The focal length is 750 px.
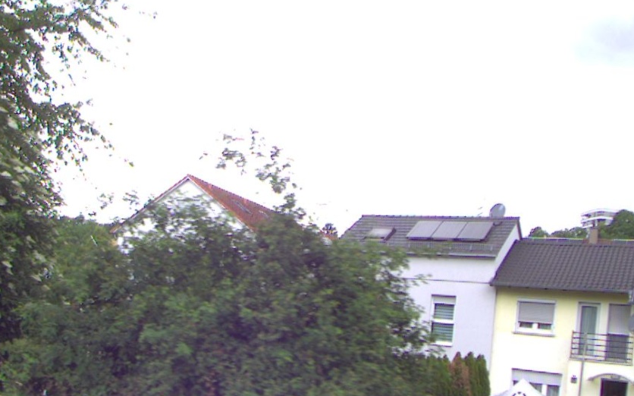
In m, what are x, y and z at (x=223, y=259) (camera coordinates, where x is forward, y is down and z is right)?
(6.88, 0.54, -0.88)

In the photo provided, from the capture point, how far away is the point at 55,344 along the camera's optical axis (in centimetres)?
678

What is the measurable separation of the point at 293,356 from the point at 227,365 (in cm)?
57

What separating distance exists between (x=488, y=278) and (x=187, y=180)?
2330 centimetres

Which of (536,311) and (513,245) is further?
(513,245)

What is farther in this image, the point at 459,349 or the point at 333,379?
the point at 459,349

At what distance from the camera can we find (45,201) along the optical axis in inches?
372

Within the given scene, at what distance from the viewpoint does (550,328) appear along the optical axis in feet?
103

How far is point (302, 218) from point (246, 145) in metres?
0.98

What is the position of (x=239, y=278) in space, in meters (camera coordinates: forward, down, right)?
(7.14, 0.75, -0.75)

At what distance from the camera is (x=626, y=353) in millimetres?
29891

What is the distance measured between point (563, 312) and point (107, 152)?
21.8 metres

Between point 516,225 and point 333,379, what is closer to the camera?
point 333,379

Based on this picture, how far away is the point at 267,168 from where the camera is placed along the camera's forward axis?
7346mm

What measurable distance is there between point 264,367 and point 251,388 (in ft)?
0.63

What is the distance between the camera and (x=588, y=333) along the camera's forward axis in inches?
1208

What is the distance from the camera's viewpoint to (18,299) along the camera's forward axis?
9.53m

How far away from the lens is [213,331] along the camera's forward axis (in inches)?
256

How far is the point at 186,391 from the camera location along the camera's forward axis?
6.29 metres

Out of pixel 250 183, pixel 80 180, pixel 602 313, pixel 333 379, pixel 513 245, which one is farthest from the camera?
pixel 513 245

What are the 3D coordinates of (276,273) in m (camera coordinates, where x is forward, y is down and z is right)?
(6.28, 0.61, -0.35)

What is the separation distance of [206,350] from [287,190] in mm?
1682

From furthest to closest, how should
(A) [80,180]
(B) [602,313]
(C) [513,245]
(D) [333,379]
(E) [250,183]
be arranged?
1. (C) [513,245]
2. (B) [602,313]
3. (A) [80,180]
4. (E) [250,183]
5. (D) [333,379]
